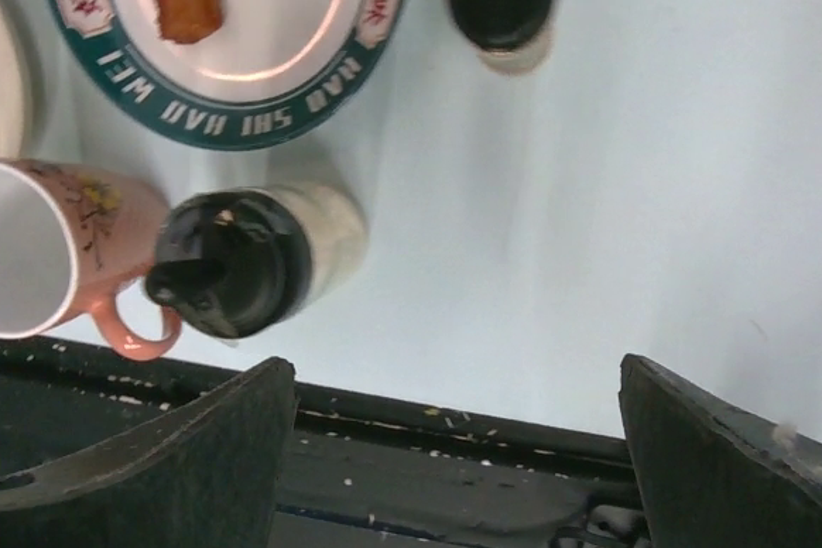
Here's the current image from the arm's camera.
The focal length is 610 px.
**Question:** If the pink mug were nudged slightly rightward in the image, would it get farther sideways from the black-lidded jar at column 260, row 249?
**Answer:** no

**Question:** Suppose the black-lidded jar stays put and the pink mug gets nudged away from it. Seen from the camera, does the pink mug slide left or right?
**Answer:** left

